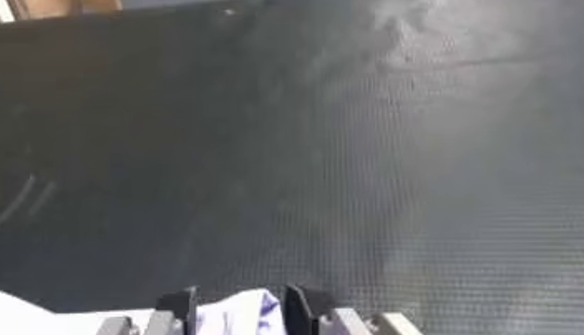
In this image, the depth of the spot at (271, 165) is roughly 12 in.
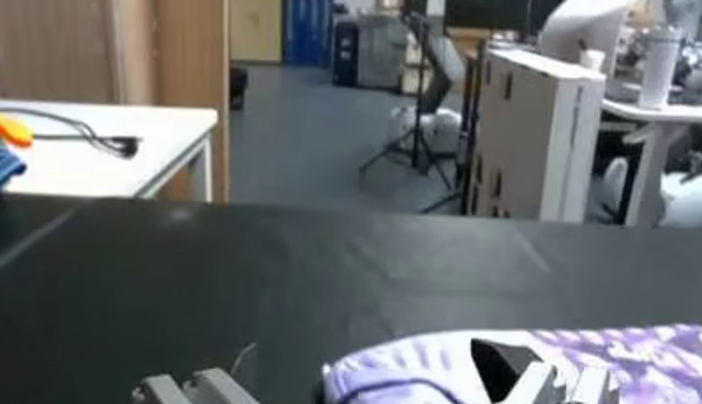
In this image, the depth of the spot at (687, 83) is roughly 100 in.
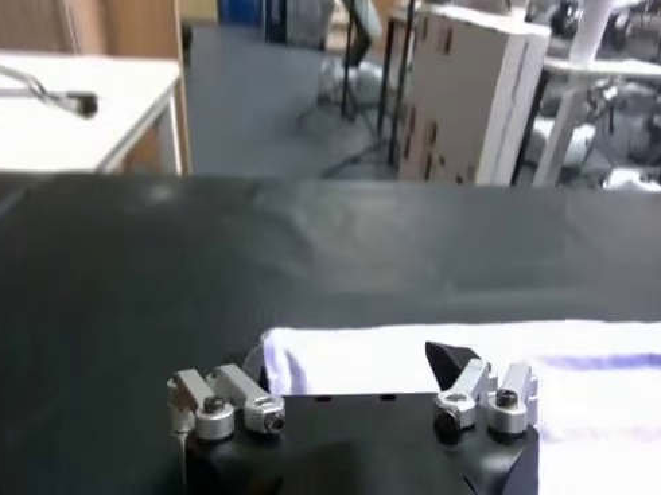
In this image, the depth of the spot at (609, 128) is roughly 138 in.
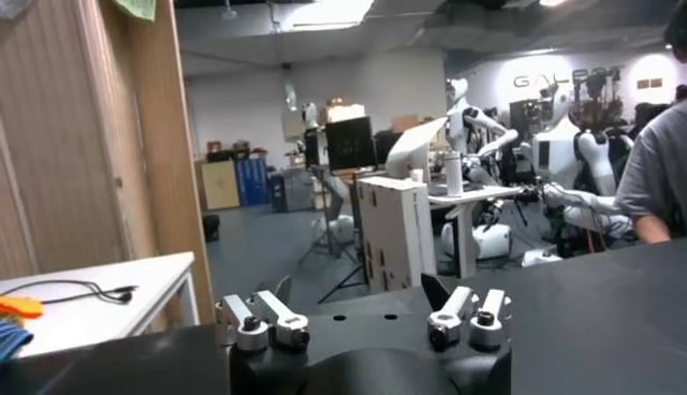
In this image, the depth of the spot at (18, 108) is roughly 64 in.
